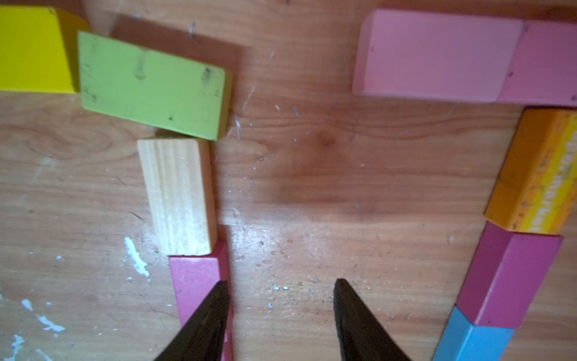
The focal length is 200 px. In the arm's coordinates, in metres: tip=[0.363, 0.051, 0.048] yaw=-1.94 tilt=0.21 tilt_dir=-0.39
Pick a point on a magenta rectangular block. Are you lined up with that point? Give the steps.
Magenta rectangular block: at (427, 55)
Going straight down, the gripper lands at: (284, 250)
Offset right in the image ≈ 0.059 m
Offset up in the image ≈ 0.098 m
Image right, in the arm's axes = (cos(yaw), sin(yaw)) = (cos(-1.94), sin(-1.94)) = (-0.361, -0.933)
Image up, in the arm's axes = (-sin(yaw), cos(yaw)) = (0.933, -0.361)
Move = offset right · image right + offset up · image up = 0.059 · (-0.361, -0.933) + 0.098 · (0.933, -0.361) = (0.070, -0.090) m
Goal = tip + move = (0.363, 0.051) + (0.070, -0.090) = (0.433, -0.039) m
Distance to move = √(0.070² + (-0.090)²) = 0.114 m
Lined up (within 0.02 m)? 0.114 ≥ 0.02, so no
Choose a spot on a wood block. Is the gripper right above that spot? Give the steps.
Wood block: at (175, 161)
Going straight down, the gripper lands at: (284, 250)
Offset right in the image ≈ -0.055 m
Offset up in the image ≈ 0.055 m
Image right, in the arm's axes = (cos(yaw), sin(yaw)) = (cos(-1.94), sin(-1.94)) = (-0.361, -0.933)
Image up, in the arm's axes = (-sin(yaw), cos(yaw)) = (0.933, -0.361)
Move = offset right · image right + offset up · image up = -0.055 · (-0.361, -0.933) + 0.055 · (0.933, -0.361) = (0.071, 0.031) m
Goal = tip + move = (0.363, 0.051) + (0.071, 0.031) = (0.434, 0.082) m
Distance to move = √(0.071² + 0.031²) = 0.077 m
Lined up (within 0.02 m)? 0.077 ≥ 0.02, so no
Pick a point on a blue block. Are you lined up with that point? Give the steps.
Blue block: at (469, 342)
Going straight down, the gripper lands at: (284, 250)
Offset right in the image ≈ 0.118 m
Offset up in the image ≈ -0.053 m
Image right, in the arm's axes = (cos(yaw), sin(yaw)) = (cos(-1.94), sin(-1.94)) = (-0.361, -0.933)
Image up, in the arm's axes = (-sin(yaw), cos(yaw)) = (0.933, -0.361)
Move = offset right · image right + offset up · image up = 0.118 · (-0.361, -0.933) + (-0.053) · (0.933, -0.361) = (-0.092, -0.091) m
Goal = tip + move = (0.363, 0.051) + (-0.092, -0.091) = (0.271, -0.040) m
Distance to move = √((-0.092)² + (-0.091)²) = 0.129 m
Lined up (within 0.02 m)? 0.129 ≥ 0.02, so no
